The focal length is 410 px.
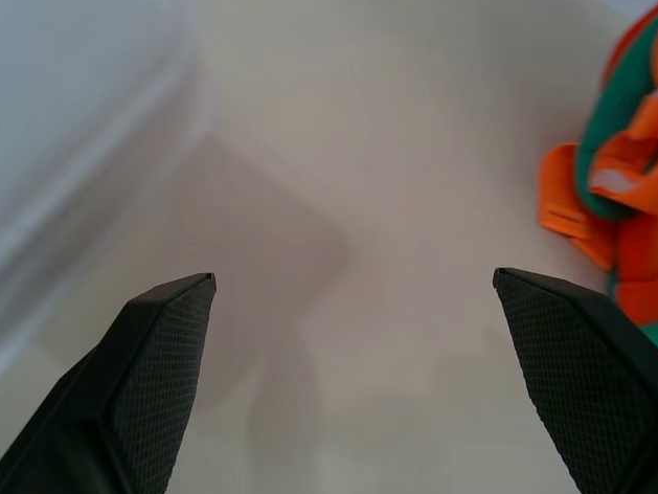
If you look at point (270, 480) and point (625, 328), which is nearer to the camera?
point (625, 328)

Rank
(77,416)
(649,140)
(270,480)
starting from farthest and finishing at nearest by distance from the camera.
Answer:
1. (649,140)
2. (270,480)
3. (77,416)

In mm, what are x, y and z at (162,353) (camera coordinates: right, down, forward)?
(-28, 18, 70)

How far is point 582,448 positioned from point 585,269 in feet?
0.63

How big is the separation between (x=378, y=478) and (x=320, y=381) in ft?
0.12

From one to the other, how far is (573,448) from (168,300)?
76 mm

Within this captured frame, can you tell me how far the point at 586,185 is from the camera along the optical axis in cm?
21.8

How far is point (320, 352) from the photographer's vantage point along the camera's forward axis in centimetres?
15.6

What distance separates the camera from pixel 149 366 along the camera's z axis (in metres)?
0.07

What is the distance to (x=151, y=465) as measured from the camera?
6.5cm

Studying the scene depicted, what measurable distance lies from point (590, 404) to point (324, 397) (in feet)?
0.32

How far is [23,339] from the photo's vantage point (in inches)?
4.96

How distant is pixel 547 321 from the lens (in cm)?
7.9

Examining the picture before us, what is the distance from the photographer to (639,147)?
20.1 centimetres

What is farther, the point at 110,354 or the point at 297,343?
the point at 297,343

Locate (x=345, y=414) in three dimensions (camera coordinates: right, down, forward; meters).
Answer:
(0.006, 0.060, 0.147)

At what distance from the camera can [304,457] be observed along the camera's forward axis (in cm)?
13.6

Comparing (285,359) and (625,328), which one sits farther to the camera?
(285,359)

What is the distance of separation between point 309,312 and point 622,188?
0.15m

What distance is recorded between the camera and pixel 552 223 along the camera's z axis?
0.737ft

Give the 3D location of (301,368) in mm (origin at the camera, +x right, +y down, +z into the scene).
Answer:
(-10, 45, 151)

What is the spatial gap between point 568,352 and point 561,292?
0.036 feet

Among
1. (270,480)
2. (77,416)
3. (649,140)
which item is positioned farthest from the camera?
(649,140)
